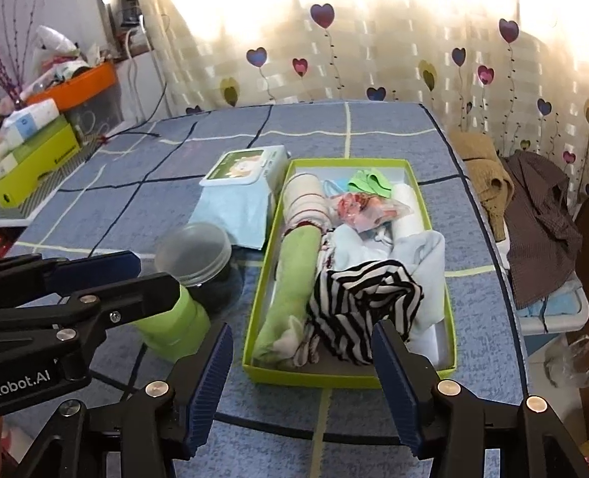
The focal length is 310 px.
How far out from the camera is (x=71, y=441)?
0.049 m

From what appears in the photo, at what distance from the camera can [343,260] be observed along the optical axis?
24.8cm

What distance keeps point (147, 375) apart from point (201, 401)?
206 millimetres

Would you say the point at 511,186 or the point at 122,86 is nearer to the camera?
the point at 511,186

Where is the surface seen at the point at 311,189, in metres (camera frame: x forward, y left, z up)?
(0.322, -0.018, 0.051)

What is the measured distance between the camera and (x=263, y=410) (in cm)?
20.7

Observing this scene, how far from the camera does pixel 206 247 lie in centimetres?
26.8

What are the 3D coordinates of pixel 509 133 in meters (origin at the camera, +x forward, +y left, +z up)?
(0.689, -0.599, 0.301)

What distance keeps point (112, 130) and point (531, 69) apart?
1.220 metres

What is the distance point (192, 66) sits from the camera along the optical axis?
0.664m

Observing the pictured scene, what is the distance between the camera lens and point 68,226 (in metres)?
0.432

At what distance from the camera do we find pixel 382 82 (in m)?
0.651

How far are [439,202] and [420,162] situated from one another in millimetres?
93

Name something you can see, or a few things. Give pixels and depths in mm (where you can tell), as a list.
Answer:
- lime-green box (349, 376)
- green rolled towel (293, 287): 223 mm
- clear round lidded jar (194, 254)
- cream striped roll (306, 201): 308 mm
- black-and-white striped cloth (361, 302): 204 mm
- green cup (171, 323): 210 mm

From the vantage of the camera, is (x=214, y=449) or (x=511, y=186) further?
(x=511, y=186)

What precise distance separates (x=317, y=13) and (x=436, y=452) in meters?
0.785

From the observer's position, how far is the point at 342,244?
0.849 feet

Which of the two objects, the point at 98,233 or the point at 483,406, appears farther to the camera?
the point at 98,233
